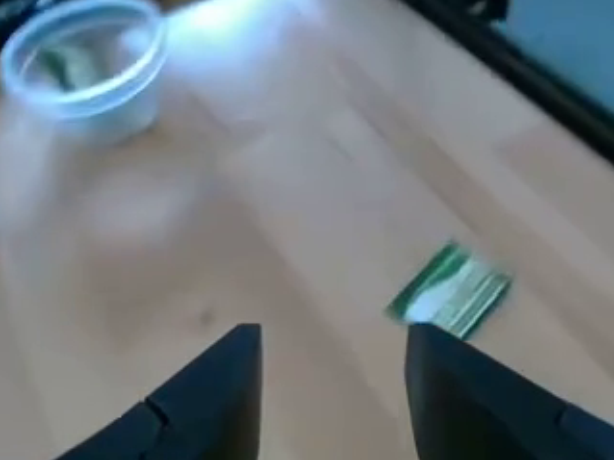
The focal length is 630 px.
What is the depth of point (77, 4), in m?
0.424
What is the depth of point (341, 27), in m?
0.451
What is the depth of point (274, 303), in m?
0.321
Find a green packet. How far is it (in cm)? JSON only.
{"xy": [453, 295], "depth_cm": 30.8}
